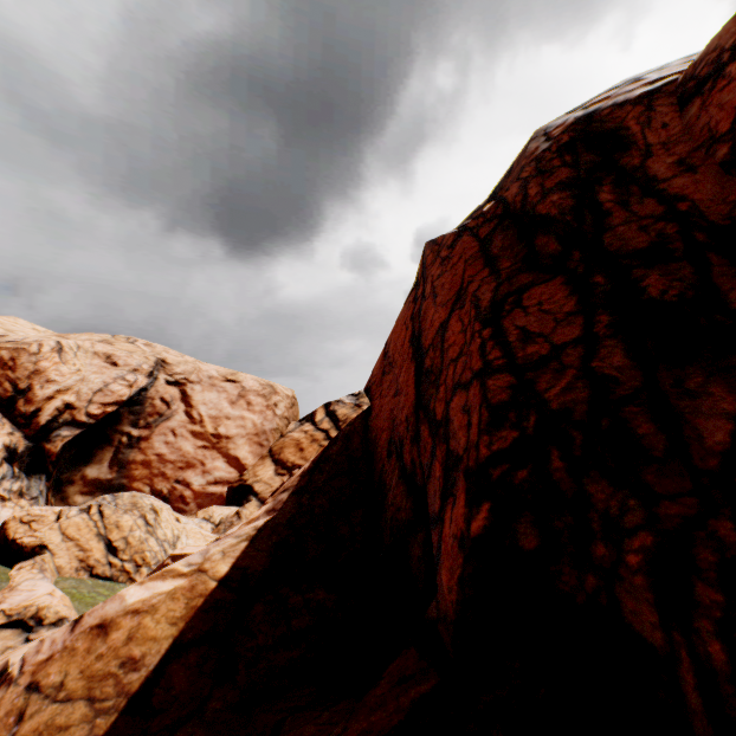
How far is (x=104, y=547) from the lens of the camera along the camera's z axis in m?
21.5

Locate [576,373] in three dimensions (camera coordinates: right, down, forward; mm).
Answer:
(2964, 78, 5361)

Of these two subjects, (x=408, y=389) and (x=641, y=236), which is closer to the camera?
(x=641, y=236)

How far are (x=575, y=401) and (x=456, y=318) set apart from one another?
362 cm

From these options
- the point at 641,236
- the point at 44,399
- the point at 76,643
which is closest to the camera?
the point at 641,236

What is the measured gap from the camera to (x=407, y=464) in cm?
959

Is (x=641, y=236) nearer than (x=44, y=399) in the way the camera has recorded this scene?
Yes

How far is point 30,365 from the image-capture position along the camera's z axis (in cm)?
3036

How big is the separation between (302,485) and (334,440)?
183 centimetres

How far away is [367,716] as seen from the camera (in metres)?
5.01

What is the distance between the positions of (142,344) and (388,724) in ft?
145

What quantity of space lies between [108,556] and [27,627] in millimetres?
6967

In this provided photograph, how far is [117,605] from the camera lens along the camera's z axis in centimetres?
880

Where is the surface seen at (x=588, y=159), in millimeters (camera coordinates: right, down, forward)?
(4598, -4346, 7901)

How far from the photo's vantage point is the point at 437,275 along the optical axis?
33.6 ft

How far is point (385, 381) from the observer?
13.0 meters

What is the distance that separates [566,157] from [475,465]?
6.95 metres

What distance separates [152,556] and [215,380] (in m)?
21.4

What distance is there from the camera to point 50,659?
26.5 feet

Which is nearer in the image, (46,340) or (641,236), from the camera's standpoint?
(641,236)

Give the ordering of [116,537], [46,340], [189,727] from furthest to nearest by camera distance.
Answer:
[46,340]
[116,537]
[189,727]

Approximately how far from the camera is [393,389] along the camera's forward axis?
12.1m

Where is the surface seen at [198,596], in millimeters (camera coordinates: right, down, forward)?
(-4038, 5452, 8984)
